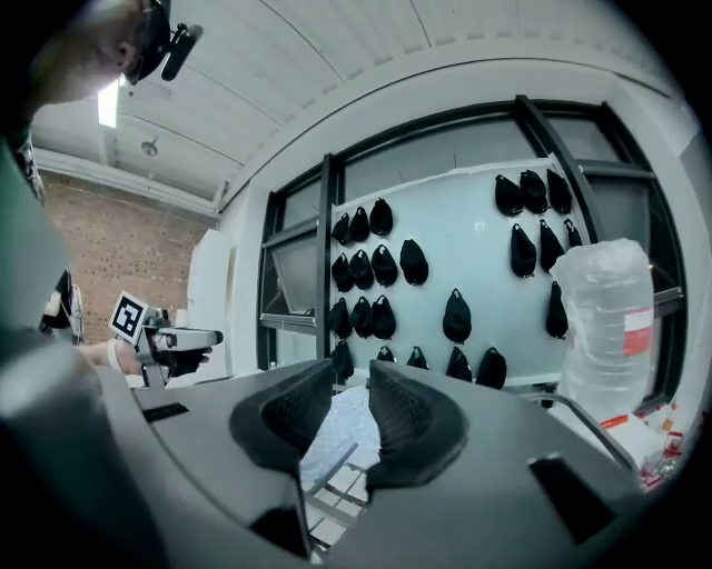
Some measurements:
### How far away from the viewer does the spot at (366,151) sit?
1.30 m

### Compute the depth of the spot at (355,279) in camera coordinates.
1.10 m

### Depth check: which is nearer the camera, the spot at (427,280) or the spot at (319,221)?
the spot at (427,280)

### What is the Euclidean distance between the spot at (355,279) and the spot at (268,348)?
1.34 m

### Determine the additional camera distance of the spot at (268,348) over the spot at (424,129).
0.66 m

